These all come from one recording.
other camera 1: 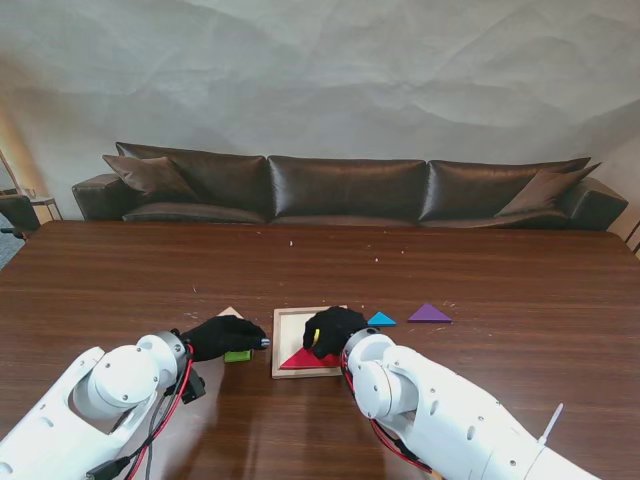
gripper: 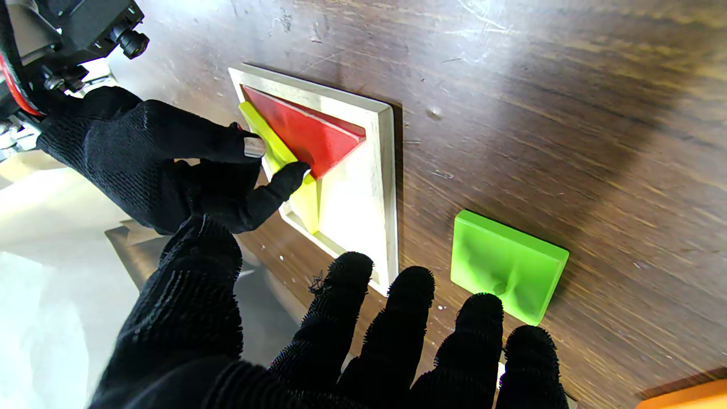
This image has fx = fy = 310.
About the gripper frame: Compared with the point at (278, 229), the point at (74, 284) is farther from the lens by 250 millimeters.
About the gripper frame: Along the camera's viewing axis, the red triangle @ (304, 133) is 214 millimeters out.
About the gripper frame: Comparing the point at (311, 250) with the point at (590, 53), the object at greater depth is the point at (311, 250).
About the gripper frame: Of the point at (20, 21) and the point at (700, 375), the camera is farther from the point at (20, 21).
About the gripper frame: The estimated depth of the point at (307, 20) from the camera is 162 millimeters.
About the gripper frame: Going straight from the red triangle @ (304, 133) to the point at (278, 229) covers 242 millimeters.
